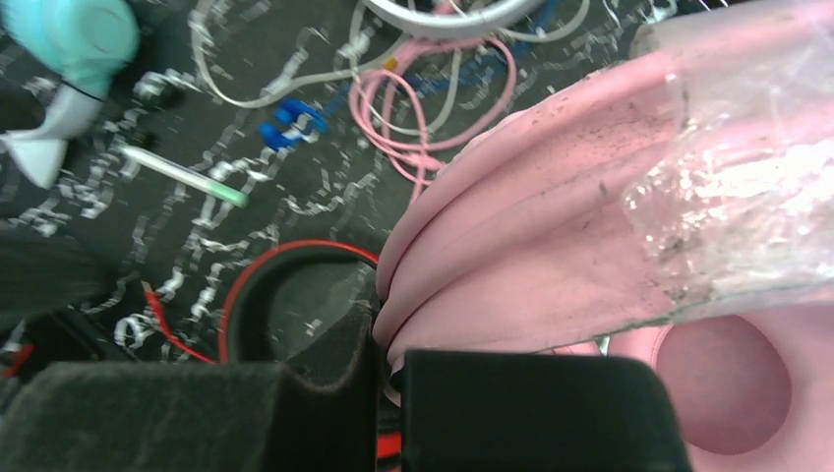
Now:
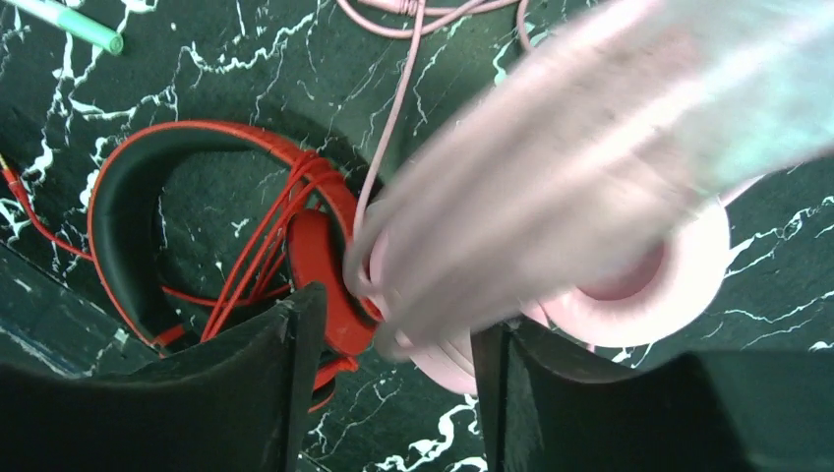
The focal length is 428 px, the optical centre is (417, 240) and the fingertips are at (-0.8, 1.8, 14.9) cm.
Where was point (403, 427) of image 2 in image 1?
out of view
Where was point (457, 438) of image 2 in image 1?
out of view
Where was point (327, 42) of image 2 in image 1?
[382, 190]
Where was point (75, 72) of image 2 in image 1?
[210, 220]
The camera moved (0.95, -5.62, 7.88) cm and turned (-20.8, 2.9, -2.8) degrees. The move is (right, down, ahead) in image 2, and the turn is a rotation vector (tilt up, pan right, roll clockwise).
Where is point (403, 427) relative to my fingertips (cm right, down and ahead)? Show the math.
In image 1: out of view, so can't triangulate
Estimated depth ≈ 33.8 cm
Right of the camera = (x - centre x) × depth / focal length = (403 - 417) × 33.8 / 428 = -1.1 cm
Down from the camera = (y - centre y) × depth / focal length = (427 - 240) × 33.8 / 428 = 14.8 cm
Offset = (right, down, depth) - fingertips = (-1.1, 14.8, 33.8) - (-0.8, 1.8, 14.9) = (-0.3, 13.0, 18.9) cm
Would closing now pinch that exact spot? no
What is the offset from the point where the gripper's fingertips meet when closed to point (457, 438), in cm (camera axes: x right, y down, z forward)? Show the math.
In image 1: out of view, so can't triangulate
Estimated depth ≈ 33.8 cm
Right of the camera = (x - centre x) × depth / focal length = (457 - 417) × 33.8 / 428 = 3.2 cm
Down from the camera = (y - centre y) × depth / focal length = (438 - 240) × 33.8 / 428 = 15.6 cm
Offset = (right, down, depth) - fingertips = (3.2, 15.6, 33.8) - (-0.8, 1.8, 14.9) = (4.0, 13.8, 18.9) cm
Would closing now pinch that exact spot? no
